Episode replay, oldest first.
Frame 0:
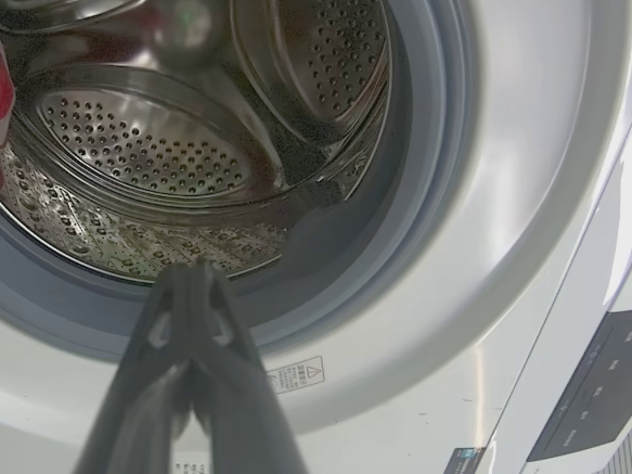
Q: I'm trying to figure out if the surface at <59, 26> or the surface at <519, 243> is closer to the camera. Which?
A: surface at <519, 243>
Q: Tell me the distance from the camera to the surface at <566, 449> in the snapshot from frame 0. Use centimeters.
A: 46.9
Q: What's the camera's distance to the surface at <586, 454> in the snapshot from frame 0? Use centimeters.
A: 48.3
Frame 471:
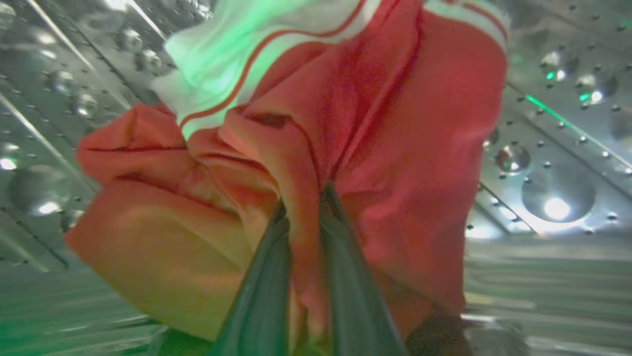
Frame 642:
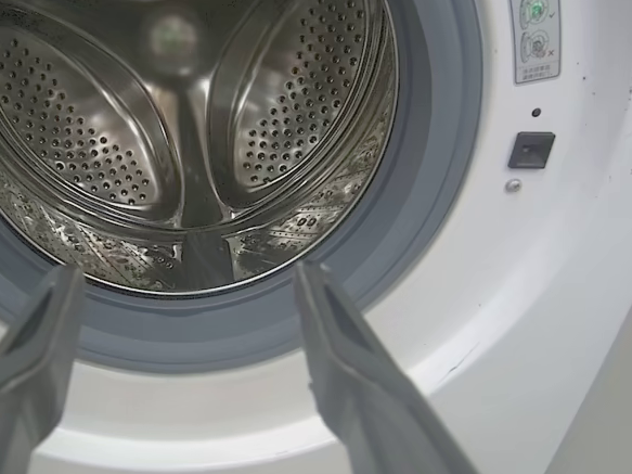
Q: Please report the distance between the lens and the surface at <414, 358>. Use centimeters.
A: 40.8
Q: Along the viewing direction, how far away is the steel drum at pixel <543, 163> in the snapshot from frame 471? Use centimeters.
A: 22.7
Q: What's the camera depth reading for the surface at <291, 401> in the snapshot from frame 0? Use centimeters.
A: 41.2
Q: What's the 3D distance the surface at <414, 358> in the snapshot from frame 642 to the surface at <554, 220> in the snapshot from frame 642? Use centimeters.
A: 13.1
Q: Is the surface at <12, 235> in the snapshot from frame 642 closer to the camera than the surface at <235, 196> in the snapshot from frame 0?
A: Yes.
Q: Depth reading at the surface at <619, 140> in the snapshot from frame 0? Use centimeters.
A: 32.0
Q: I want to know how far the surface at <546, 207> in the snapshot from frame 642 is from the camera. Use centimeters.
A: 36.5
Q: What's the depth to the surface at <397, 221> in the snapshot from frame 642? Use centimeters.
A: 35.3
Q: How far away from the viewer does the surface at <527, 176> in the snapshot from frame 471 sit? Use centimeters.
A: 23.4
